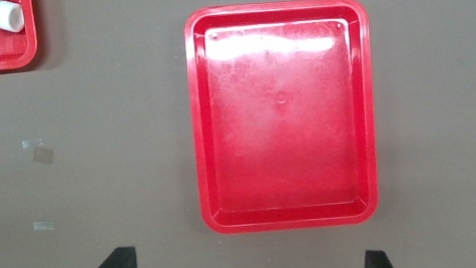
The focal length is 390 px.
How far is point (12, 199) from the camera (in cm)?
60.3
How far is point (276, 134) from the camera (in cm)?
59.7
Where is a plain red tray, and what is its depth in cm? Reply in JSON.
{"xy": [281, 82], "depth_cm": 59.0}
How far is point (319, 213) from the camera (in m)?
0.588
